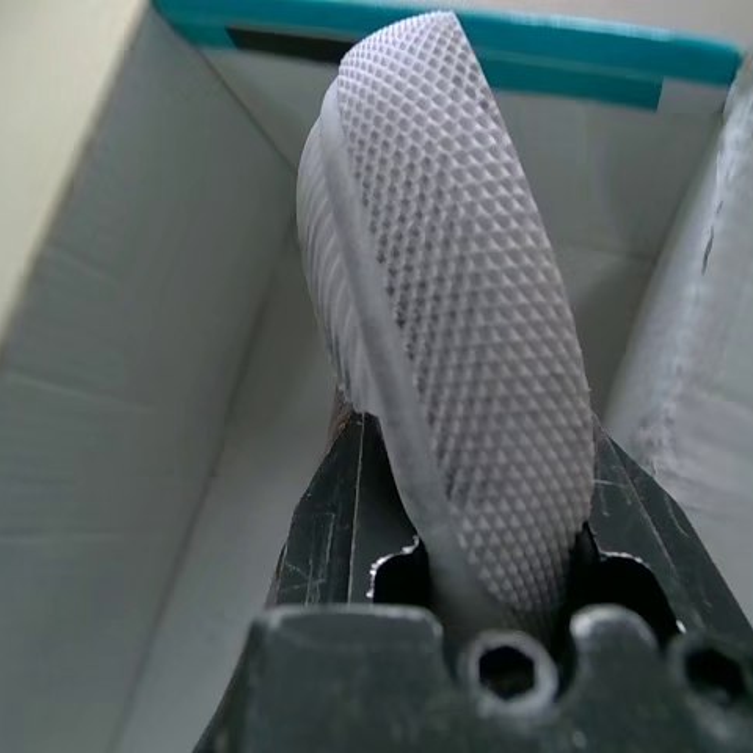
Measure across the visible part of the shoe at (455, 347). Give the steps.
True size: about 6.7 cm
Edge pixels: (358, 43), (546, 630)
Apparent size = sqrt((546 - 358)^2 + (630 - 43)^2) = 616 px
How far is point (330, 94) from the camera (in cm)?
7.2
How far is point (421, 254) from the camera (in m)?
0.06
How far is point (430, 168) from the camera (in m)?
0.06
